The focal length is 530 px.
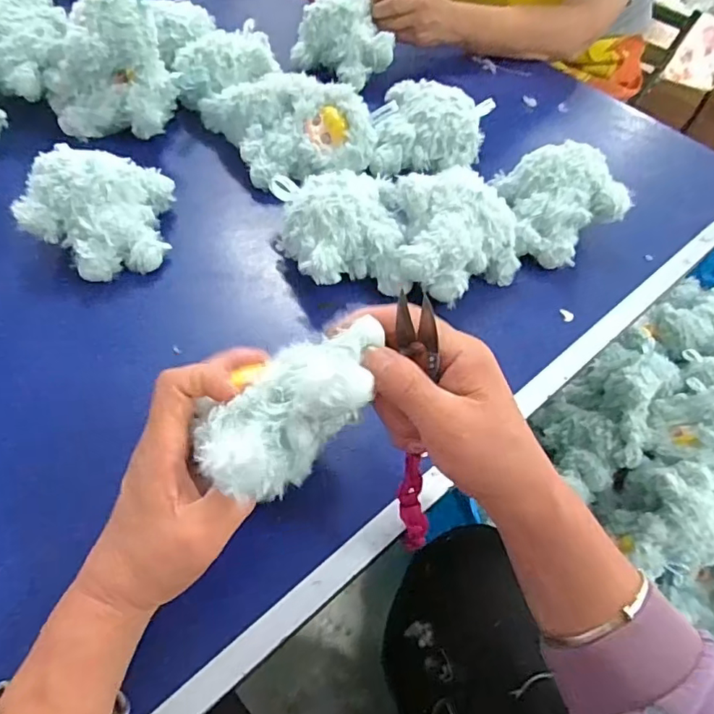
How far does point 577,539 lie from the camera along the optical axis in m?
0.292

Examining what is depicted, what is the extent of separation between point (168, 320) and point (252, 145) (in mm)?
210

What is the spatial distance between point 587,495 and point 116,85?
2.751 feet

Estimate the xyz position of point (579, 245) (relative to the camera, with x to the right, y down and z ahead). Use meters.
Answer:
(0.212, -0.106, 0.526)

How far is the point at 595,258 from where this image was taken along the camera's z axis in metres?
0.536

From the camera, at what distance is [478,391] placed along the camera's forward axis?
284 mm

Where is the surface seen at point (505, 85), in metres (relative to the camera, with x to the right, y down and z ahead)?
(0.190, -0.350, 0.707)

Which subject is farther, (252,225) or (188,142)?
(188,142)

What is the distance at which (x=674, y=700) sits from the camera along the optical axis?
11.03 inches

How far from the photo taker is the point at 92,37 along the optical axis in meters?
0.491

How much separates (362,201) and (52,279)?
28.4 cm

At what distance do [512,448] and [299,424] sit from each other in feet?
0.371

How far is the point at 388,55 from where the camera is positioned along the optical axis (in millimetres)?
650

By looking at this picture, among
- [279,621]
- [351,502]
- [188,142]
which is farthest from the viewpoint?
[188,142]

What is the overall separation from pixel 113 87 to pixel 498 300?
0.448m

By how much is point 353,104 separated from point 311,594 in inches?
17.25

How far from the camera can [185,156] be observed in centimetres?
57.2

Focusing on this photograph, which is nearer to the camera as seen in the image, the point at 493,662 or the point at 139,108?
the point at 493,662

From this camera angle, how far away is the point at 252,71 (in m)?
0.585

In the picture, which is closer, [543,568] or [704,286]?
[543,568]

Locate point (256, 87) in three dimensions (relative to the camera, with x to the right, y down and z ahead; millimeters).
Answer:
(-102, -272, 536)

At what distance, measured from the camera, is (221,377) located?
0.950 ft

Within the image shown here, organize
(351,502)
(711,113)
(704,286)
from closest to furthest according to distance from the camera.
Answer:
(351,502) → (704,286) → (711,113)
